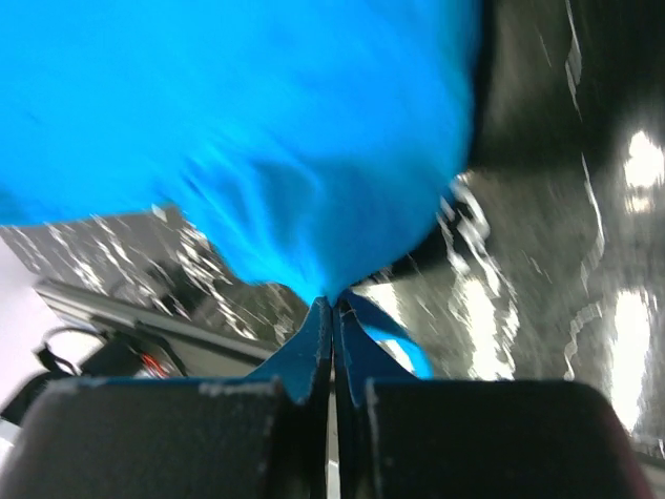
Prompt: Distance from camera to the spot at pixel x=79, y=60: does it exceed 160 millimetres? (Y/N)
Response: Y.

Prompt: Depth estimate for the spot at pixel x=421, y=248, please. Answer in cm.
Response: 19.4 centimetres.

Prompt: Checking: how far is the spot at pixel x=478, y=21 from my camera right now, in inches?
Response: 5.0 inches.

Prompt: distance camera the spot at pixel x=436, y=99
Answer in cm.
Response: 15.0 centimetres.

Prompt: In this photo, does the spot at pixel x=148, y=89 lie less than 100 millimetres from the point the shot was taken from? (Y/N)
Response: N.

